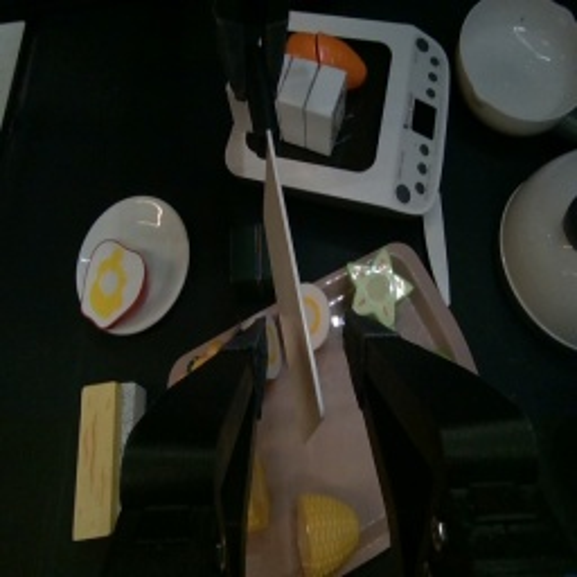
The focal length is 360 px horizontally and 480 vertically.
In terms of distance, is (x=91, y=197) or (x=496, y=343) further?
(x=91, y=197)

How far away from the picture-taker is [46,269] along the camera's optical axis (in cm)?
34.3

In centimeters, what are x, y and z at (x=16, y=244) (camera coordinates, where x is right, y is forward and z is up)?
(-27.4, 35.4, 3.4)

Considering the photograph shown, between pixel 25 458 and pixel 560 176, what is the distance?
1.526 ft

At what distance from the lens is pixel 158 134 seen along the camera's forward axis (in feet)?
1.28

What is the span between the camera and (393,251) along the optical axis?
0.995 ft

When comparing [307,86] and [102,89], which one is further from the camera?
[102,89]

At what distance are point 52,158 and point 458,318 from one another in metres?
0.43

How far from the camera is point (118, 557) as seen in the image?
0.216 ft

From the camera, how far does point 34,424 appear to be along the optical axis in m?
0.29

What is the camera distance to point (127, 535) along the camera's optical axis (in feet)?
0.22

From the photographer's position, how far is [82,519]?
243 mm

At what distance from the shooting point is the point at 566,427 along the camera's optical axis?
268mm

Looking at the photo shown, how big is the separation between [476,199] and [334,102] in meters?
0.16

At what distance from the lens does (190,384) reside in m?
0.09

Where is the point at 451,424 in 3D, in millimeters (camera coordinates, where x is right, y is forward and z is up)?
(35, 75, -22)

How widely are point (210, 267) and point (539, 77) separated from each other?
0.36 metres

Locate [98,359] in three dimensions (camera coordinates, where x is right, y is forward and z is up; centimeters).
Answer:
(-16.8, 31.1, -4.6)

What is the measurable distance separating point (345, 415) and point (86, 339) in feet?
0.77

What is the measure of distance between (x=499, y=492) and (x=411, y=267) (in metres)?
0.24

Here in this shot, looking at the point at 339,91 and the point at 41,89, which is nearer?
the point at 339,91

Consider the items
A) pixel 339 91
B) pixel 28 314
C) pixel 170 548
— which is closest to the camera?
pixel 170 548

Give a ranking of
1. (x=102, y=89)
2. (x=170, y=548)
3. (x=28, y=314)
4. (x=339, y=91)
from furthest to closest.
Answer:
(x=102, y=89)
(x=28, y=314)
(x=339, y=91)
(x=170, y=548)
